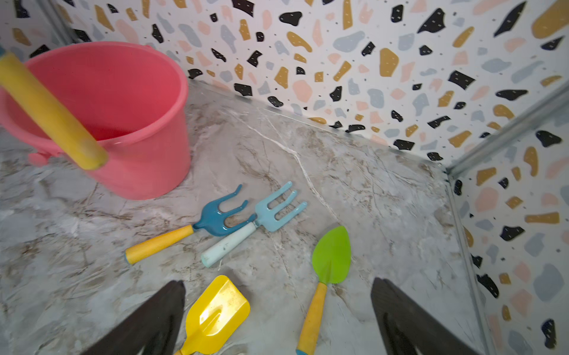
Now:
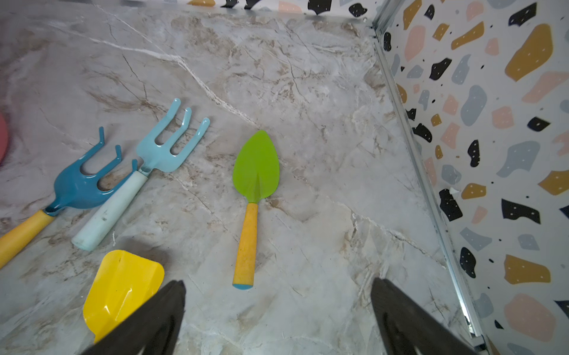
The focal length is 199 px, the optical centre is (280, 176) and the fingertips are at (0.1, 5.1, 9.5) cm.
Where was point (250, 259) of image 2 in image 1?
[315, 334]
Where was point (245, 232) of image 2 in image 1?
[314, 308]
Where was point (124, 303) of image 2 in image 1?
[212, 321]
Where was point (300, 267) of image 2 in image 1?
out of view
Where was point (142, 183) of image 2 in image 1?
[251, 232]
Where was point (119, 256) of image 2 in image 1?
[224, 282]
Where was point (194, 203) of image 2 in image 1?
[279, 263]
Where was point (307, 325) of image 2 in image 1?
out of view
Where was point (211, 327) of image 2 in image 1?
out of view
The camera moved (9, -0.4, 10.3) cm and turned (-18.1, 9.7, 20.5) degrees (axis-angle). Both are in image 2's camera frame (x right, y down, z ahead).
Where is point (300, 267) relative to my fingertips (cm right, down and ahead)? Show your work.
Match in image 1: out of view, so can't triangulate
Estimated depth ≈ 28.9 cm
Right of the camera ≈ 3.0 cm
Down from the camera ≈ 12.3 cm
From the fingertips = (right, down, depth) - fingertips = (3.0, 12.3, 28.9) - (0.1, 5.1, 9.5) = (2.9, 7.2, 19.4) cm
Would the fingertips close on that exact spot? no
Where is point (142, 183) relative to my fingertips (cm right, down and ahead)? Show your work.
Match in image 1: (251, 232)
Lens distortion: small
With the camera's turn undone = (251, 232) rotated by (18.1, -9.7, -20.5) degrees = (228, 182)
Disparity in x = 228 - 142 = 86 px
Pixels from centre = 228 - 280 = -52 px
Depth = (focal length * move right - pixels from centre * move ahead) / disparity = (199 * 9 - (-52) * 10.3) / 86 = (1791 - (-535.6)) / 86 = 2326.6 / 86 = 27.1 cm
Right of the camera = (x - centre x) * depth / focal length = (142 - 280) * 27.1 / 199 = -18.8 cm
Down from the camera = (y - centre y) * depth / focal length = (183 - 176) * 27.1 / 199 = 1.0 cm
From the fingertips = (right, down, depth) - fingertips = (-18.8, 1.0, 27.1) - (0.1, 5.1, 9.5) = (-18.9, -4.1, 17.6) cm
Would the fingertips close on that exact spot? no
